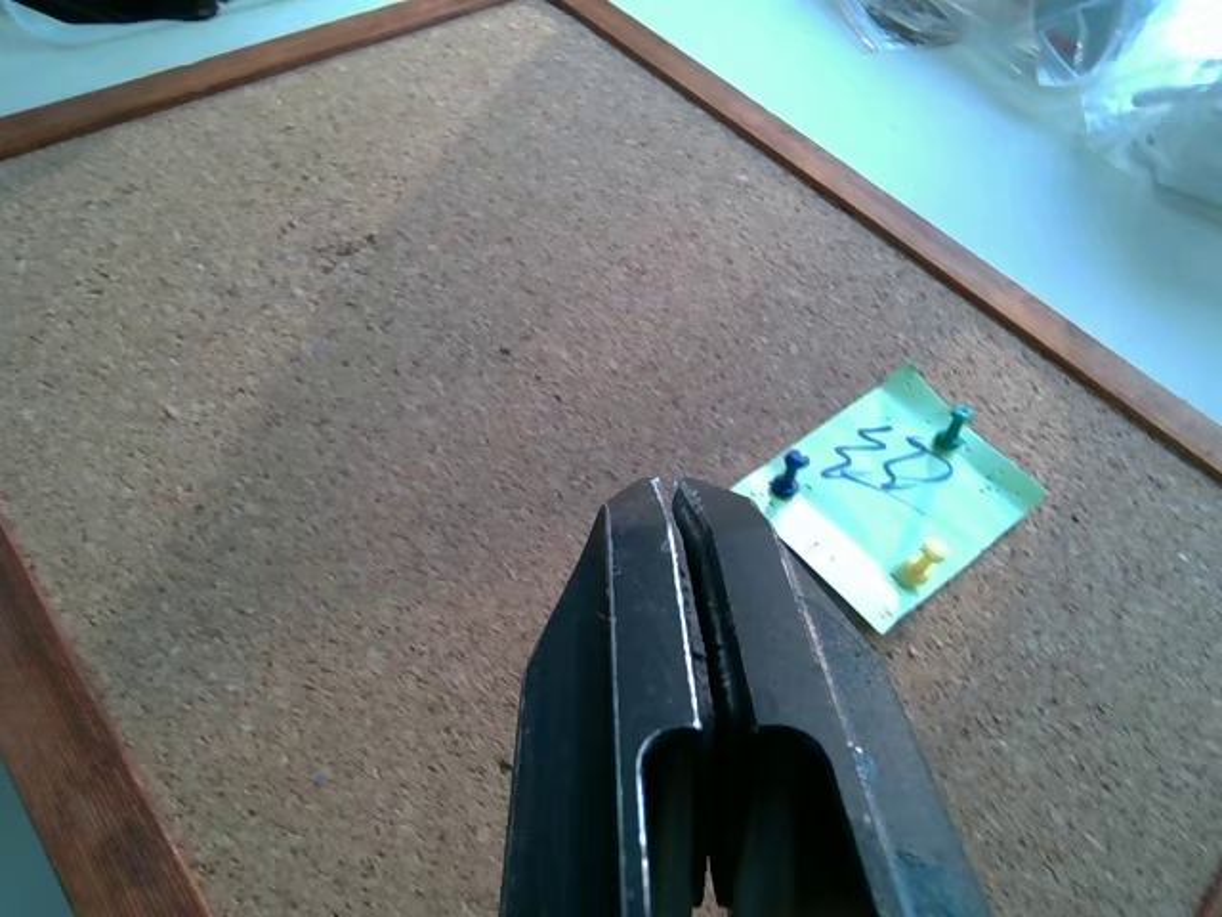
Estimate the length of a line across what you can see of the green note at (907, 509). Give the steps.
True size ≈ 5.4 cm
Edges: (827, 420), (962, 571)
Apparent size = √((962 − 827)² + (571 − 420)²) = 203 px
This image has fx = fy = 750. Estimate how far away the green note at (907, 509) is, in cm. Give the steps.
Depth = focal length × true size / apparent size = 750 × 5.4 / 203 = 20.0 cm
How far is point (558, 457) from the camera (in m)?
0.202
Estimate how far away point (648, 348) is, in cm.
22.5
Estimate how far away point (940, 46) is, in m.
0.342
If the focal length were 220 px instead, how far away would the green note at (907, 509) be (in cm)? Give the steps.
Depth = focal length × true size / apparent size = 220 × 5.4 / 203 = 5.9 cm
